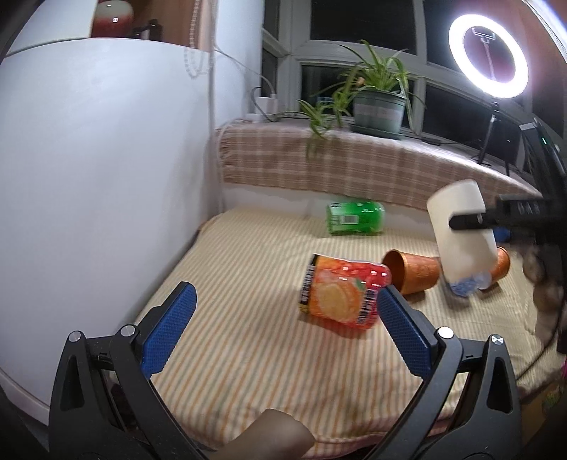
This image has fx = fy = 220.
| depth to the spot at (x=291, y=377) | 199 mm |
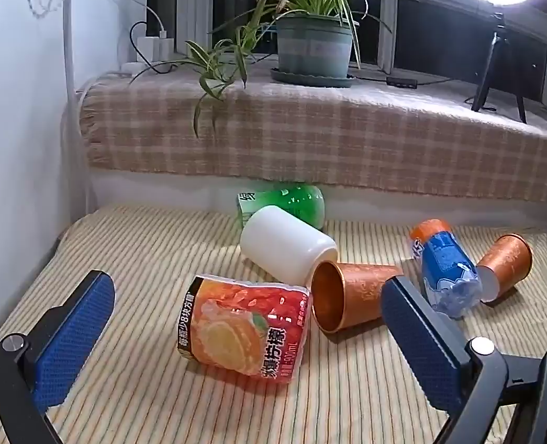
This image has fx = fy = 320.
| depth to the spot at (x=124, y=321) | 305 mm |
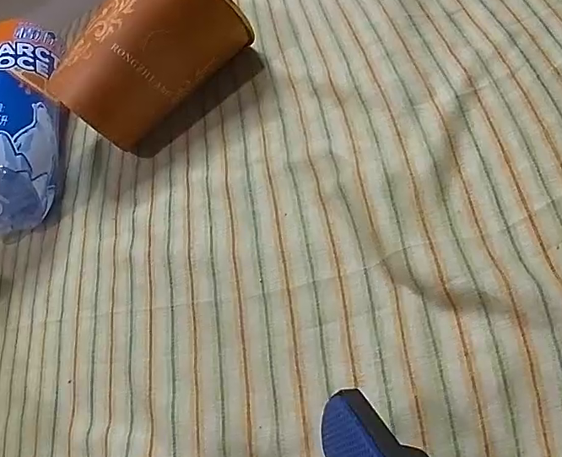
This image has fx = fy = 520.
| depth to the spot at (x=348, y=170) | 200 mm |
